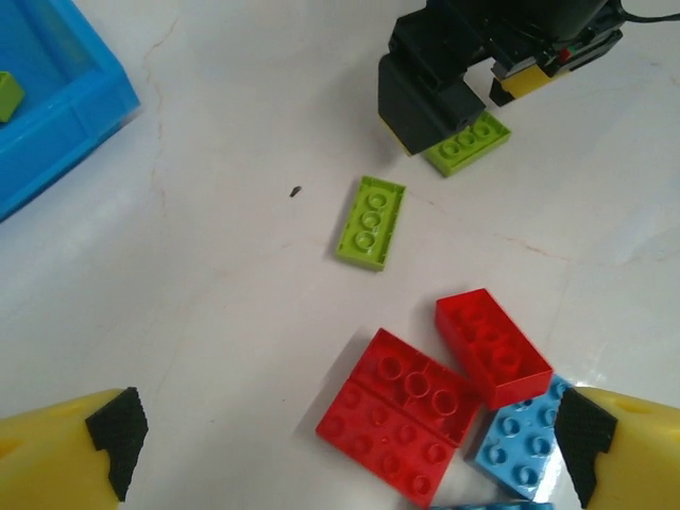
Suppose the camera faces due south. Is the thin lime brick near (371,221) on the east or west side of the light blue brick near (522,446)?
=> east
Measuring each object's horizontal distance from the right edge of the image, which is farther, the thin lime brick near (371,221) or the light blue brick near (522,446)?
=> the thin lime brick
